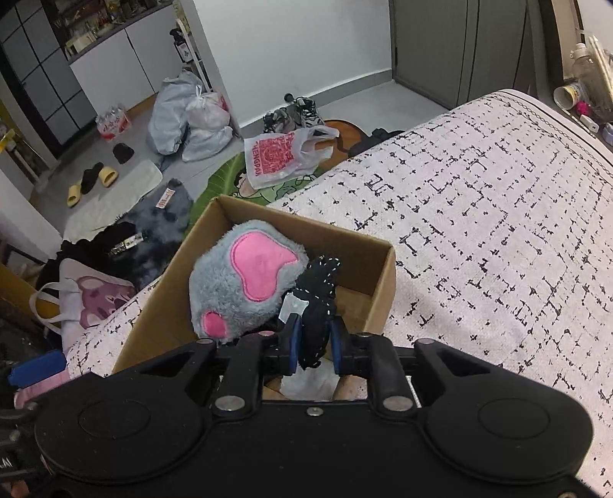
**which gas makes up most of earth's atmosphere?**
Nitrogen

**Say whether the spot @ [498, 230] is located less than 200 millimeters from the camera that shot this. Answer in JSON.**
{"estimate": false}

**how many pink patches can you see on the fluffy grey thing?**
Two pink patches are visible, one large and one small.

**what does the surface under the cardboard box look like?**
It's white with a black crackle pattern, like short broken brick lines.

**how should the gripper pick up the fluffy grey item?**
It looks soft, so squeeze it gently around the body and lift it straight up clear of the box walls.

